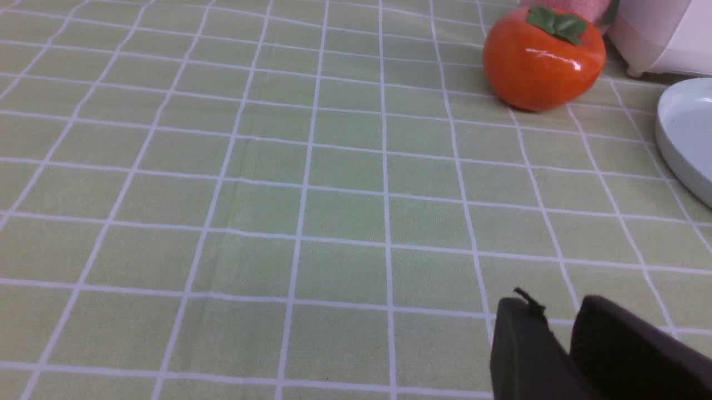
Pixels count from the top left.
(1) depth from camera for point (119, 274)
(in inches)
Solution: ~9.0 inches.
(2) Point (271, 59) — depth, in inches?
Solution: ~15.0 inches.
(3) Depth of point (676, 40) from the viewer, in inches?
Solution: ~14.8 inches.
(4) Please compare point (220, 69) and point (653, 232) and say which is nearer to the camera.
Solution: Point (653, 232).
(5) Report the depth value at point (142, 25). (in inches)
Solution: ~15.4 inches.
